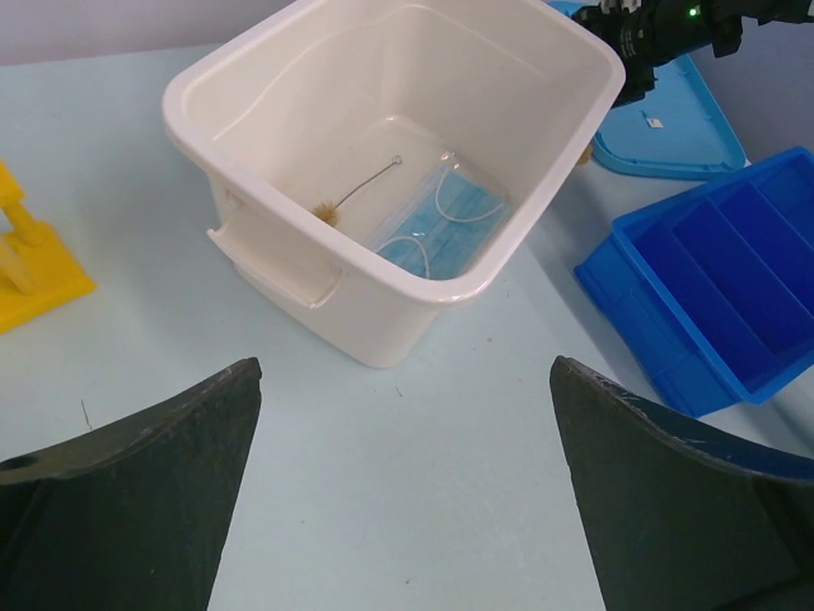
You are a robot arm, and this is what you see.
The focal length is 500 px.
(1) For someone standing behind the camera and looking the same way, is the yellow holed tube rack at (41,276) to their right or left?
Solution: left
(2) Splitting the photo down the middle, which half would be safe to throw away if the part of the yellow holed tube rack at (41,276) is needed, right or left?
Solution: right
